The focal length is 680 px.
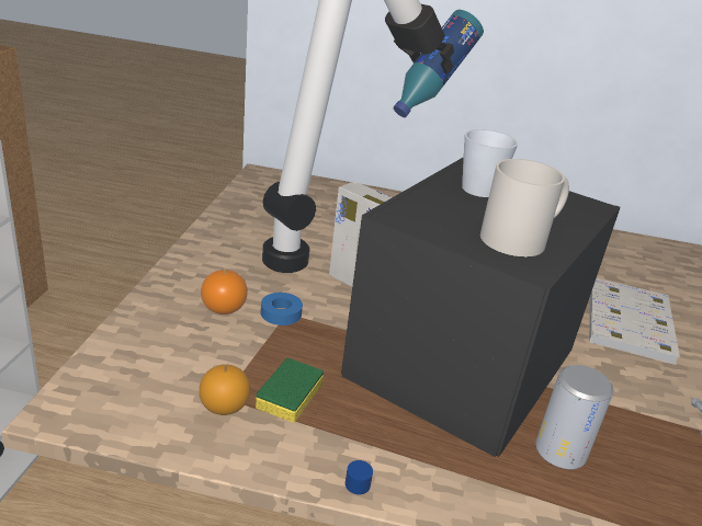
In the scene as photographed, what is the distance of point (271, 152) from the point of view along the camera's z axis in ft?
5.196

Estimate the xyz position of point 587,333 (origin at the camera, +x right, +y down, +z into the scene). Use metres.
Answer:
(0.396, 0.119, 1.139)

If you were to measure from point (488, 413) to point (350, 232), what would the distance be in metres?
0.417

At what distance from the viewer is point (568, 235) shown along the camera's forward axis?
86.5 centimetres

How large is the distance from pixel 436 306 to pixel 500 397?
0.445 ft

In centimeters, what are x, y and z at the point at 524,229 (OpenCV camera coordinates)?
(20.0, -3.8, 78.2)

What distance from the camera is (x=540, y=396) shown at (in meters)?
0.980

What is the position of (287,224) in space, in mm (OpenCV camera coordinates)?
(-106, -66, 1146)

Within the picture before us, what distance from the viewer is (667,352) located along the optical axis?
1.087 meters

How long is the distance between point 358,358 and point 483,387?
18.6 centimetres

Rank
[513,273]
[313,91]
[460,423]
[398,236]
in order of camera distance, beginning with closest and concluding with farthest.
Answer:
[513,273] < [398,236] < [460,423] < [313,91]

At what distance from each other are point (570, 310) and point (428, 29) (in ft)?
1.736

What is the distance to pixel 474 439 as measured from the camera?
876 mm

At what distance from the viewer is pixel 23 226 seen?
7.144 ft

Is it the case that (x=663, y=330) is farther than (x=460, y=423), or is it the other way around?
(x=663, y=330)

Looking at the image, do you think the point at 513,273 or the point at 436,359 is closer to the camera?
the point at 513,273

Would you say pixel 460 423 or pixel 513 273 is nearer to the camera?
pixel 513 273

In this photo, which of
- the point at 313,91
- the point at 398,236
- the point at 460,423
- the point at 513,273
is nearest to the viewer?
the point at 513,273

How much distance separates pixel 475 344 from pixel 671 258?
0.803 m

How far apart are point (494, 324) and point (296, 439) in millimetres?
287

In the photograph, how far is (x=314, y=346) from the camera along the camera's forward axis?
3.360 ft

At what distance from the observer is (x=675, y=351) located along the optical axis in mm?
1093

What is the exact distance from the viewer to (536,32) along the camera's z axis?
135.0cm
